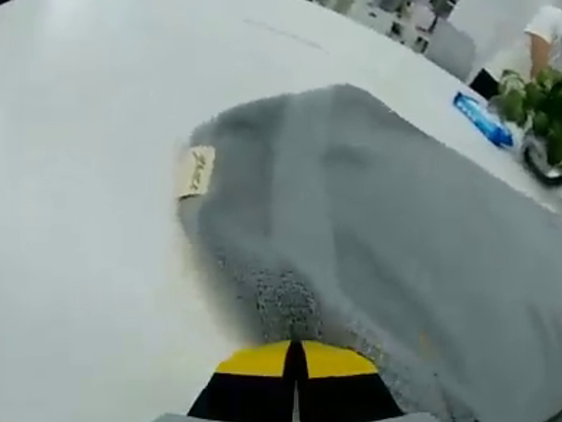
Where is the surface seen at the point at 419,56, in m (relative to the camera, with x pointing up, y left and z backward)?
(0.577, -0.510, -0.943)

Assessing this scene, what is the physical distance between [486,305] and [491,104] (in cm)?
94.2

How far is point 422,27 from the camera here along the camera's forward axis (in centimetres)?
242.0

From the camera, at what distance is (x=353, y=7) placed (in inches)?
85.89

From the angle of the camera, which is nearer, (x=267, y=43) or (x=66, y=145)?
(x=66, y=145)

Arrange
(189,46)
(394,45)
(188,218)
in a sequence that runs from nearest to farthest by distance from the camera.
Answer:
(188,218), (189,46), (394,45)

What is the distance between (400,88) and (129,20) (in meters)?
0.46

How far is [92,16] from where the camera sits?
1.030ft

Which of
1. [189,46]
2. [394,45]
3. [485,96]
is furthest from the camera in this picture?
[485,96]

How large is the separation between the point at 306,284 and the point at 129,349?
0.09 m

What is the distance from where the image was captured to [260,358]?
0.309 ft

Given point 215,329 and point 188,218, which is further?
point 188,218

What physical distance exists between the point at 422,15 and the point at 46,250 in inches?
137.80

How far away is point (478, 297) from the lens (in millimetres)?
188

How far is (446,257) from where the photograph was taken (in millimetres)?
207

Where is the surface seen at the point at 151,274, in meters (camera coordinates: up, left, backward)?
(-0.030, 0.062, -0.134)

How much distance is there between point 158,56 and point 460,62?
90.27 inches

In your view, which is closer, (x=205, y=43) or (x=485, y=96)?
(x=205, y=43)

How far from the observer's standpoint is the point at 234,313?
0.444 ft

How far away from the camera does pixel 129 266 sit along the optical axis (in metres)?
0.13

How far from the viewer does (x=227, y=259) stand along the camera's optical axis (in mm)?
147

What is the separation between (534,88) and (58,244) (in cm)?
88.7

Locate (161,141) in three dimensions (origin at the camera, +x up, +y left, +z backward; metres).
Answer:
(0.048, 0.082, -0.194)
